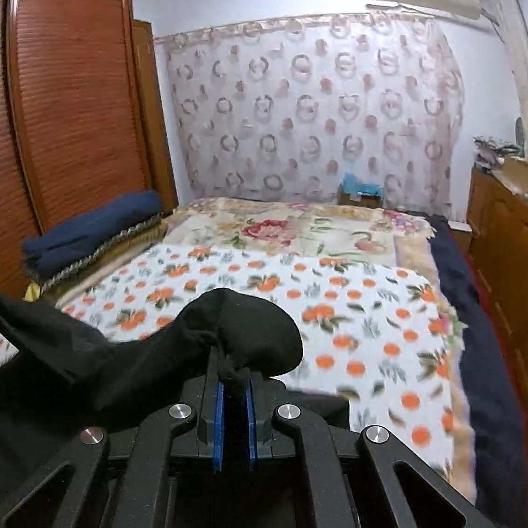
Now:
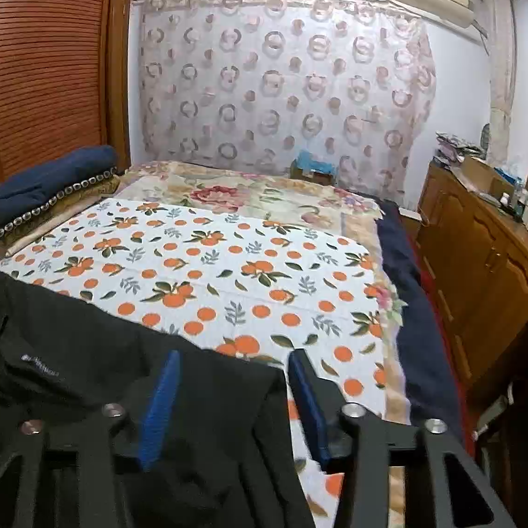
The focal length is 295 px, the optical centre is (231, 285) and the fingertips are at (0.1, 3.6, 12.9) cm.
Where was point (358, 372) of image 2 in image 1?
[426, 419]
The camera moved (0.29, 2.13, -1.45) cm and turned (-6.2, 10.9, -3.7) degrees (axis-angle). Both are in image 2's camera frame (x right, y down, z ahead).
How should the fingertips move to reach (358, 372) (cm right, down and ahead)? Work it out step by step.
Match in image 1: (426, 419)
Lens distortion: too large to triangulate
Depth by eye ~ 24.2 cm
Right of the camera ~ 11.6 cm
Down from the camera ~ 7.9 cm
Offset = (right, down, depth) - fingertips = (11.6, 7.9, 24.2) - (0.1, 3.6, 12.9) = (11.5, 4.3, 11.3) cm
Between the fingers? no
